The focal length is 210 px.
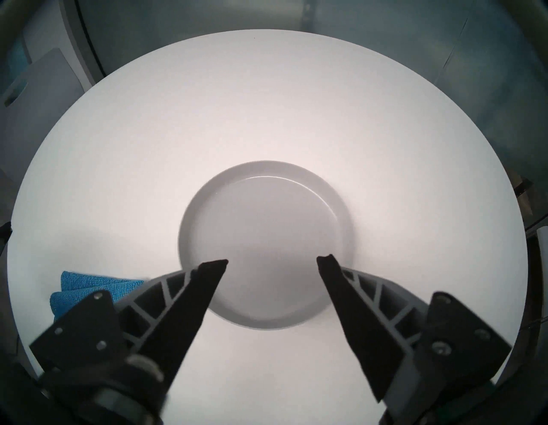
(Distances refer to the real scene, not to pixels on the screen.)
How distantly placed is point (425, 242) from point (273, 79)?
371 millimetres

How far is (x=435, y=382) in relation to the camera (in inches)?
1.59

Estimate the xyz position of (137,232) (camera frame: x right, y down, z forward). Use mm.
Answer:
(-156, 30, 231)

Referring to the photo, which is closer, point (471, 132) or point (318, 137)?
point (318, 137)

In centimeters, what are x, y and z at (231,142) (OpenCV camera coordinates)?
(-5.8, -9.4, 30.0)

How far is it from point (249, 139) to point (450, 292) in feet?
1.076

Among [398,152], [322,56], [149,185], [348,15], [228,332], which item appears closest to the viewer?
[228,332]

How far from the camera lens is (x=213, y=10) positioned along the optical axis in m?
0.581

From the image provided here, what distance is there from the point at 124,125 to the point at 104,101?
0.113 meters

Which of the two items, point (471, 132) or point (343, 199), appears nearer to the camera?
point (343, 199)

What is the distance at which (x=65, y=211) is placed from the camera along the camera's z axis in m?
0.238

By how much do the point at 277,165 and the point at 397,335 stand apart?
0.732ft

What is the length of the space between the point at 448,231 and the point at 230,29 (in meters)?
0.839

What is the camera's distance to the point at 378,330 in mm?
69

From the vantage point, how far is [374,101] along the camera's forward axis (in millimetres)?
362

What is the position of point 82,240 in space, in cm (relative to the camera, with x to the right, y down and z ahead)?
(-23.1, 4.1, 22.2)

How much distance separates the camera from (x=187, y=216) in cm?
22.3

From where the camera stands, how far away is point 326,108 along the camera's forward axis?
0.344m

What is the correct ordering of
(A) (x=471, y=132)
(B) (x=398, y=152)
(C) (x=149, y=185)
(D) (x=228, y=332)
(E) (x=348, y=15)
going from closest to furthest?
1. (D) (x=228, y=332)
2. (C) (x=149, y=185)
3. (B) (x=398, y=152)
4. (A) (x=471, y=132)
5. (E) (x=348, y=15)

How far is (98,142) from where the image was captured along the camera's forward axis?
0.295 m

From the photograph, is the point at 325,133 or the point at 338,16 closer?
the point at 325,133

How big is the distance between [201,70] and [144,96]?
0.409 ft

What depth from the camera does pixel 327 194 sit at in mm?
247
